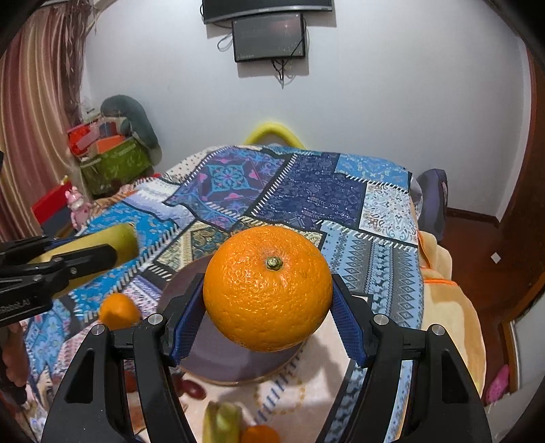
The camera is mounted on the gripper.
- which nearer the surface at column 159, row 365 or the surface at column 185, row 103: the surface at column 159, row 365
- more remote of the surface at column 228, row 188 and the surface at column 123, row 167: the surface at column 123, row 167
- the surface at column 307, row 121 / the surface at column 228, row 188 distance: 90.6cm
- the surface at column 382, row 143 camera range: 107.8cm
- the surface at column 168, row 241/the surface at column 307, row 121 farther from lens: the surface at column 307, row 121
